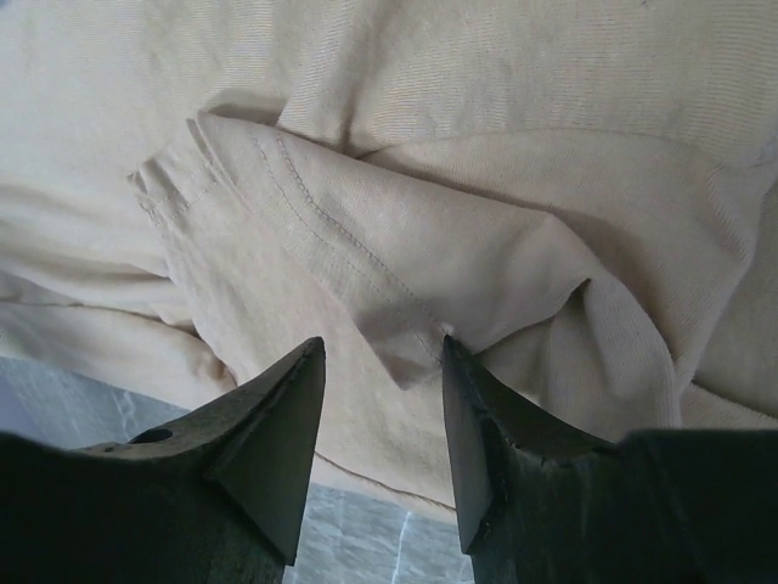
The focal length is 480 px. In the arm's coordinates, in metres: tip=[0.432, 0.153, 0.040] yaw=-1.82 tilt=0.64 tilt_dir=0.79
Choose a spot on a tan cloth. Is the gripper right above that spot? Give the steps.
Tan cloth: pixel (550, 197)
Spot straight below the gripper: (397, 334)
Offset right in the picture ≈ 0.037 m
Offset up in the picture ≈ 0.050 m
Picture right, in the arm's axes = (cos(yaw), sin(yaw)) = (cos(-1.82), sin(-1.82)) = (-0.247, -0.969)
Picture up, in the arm's axes = (-sin(yaw), cos(yaw)) = (0.969, -0.247)
Move = offset right * picture right + offset up * picture up = 0.037 * (-0.247, -0.969) + 0.050 * (0.969, -0.247) = (0.039, -0.048) m
Target = tip + move = (0.432, 0.153) + (0.039, -0.048) = (0.471, 0.105) m
Length of the move = sqrt(0.039^2 + (-0.048)^2) = 0.062 m
Lined up (within 0.02 m)? 0.062 >= 0.02, so no
